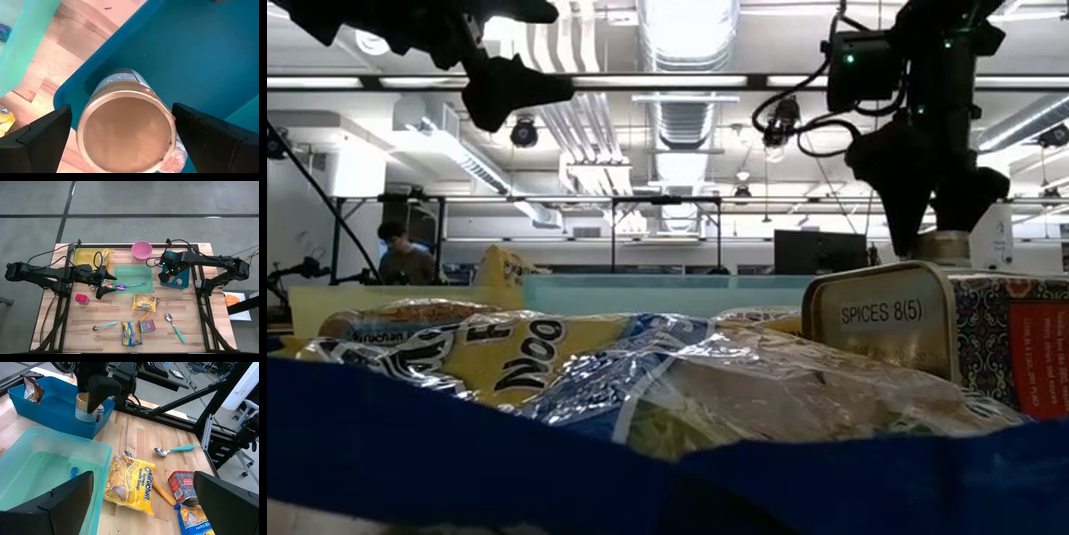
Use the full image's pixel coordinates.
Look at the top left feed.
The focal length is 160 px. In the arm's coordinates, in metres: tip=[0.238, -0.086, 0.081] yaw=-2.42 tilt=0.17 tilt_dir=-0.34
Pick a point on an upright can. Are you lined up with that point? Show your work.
Upright can: at (123, 130)
Spot straight below the gripper: (126, 112)
Offset right in the picture ≈ -0.001 m
Offset up in the picture ≈ -0.003 m
Picture right, in the arm's axes = (cos(yaw), sin(yaw)) = (cos(-2.42), sin(-2.42)) = (-0.751, -0.661)
Picture up, in the arm's axes = (-sin(yaw), cos(yaw)) = (0.661, -0.751)
Move = offset right * picture right + offset up * picture up = -0.001 * (-0.751, -0.661) + (-0.003) * (0.661, -0.751) = (-0.001, 0.003) m
Goal = tip + move = (0.238, -0.086) + (-0.001, 0.003) = (0.237, -0.083) m
Distance to move = sqrt((-0.001)^2 + 0.003^2) = 0.003 m
Lined up (within 0.02 m)? 0.003 < 0.02, so yes
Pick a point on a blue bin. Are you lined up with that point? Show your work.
Blue bin: at (208, 53)
Spot straight below the gripper: (126, 112)
Offset right in the picture ≈ 0.097 m
Offset up in the picture ≈ 0.041 m
Picture right, in the arm's axes = (cos(yaw), sin(yaw)) = (cos(-2.42), sin(-2.42)) = (-0.751, -0.661)
Picture up, in the arm's axes = (-sin(yaw), cos(yaw)) = (0.661, -0.751)
Move = offset right * picture right + offset up * picture up = 0.097 * (-0.751, -0.661) + 0.041 * (0.661, -0.751) = (-0.046, -0.095) m
Goal = tip + move = (0.238, -0.086) + (-0.046, -0.095) = (0.192, -0.181) m
Distance to move = sqrt((-0.046)^2 + (-0.095)^2) = 0.106 m
Lined up (within 0.02 m)? 0.106 >= 0.02, so no
